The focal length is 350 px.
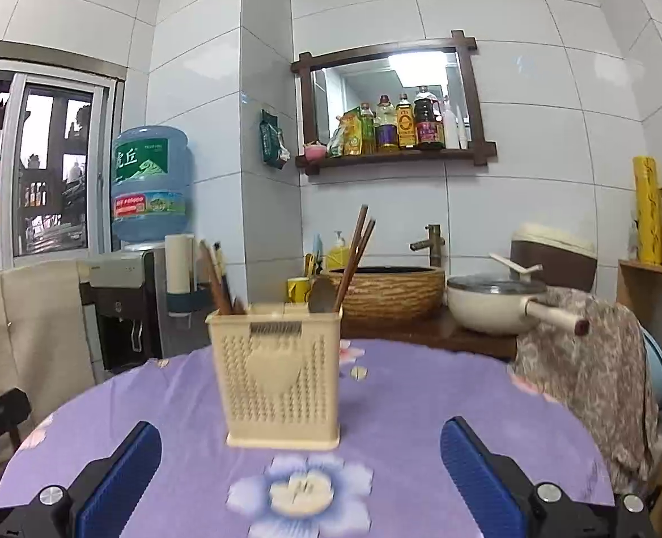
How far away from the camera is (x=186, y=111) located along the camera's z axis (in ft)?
3.700

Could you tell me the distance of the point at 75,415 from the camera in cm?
38.4

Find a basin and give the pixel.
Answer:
(385,290)

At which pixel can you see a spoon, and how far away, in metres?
(321,295), 0.389 metres

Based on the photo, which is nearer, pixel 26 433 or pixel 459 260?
pixel 26 433

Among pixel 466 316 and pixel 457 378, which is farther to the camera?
pixel 466 316

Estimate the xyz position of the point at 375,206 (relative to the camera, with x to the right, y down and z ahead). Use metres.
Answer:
(0.170, -0.242, 1.315)

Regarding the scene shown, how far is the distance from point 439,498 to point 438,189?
3.719 ft

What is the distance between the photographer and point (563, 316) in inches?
22.88

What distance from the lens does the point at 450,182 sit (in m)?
1.204

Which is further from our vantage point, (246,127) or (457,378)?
(246,127)

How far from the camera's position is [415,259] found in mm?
1272

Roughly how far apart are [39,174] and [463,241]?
1549 millimetres

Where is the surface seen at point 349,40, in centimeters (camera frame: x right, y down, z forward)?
(10.0, -100.4, 128.2)

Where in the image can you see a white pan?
(495, 300)

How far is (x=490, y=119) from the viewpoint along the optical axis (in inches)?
44.14

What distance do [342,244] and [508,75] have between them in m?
0.970

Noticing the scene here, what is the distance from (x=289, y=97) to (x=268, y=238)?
641 millimetres

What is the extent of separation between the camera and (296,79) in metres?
1.383

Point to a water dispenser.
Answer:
(149, 188)

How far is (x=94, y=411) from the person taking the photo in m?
0.406

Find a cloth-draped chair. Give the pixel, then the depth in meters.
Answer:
(592, 358), 0.649 meters
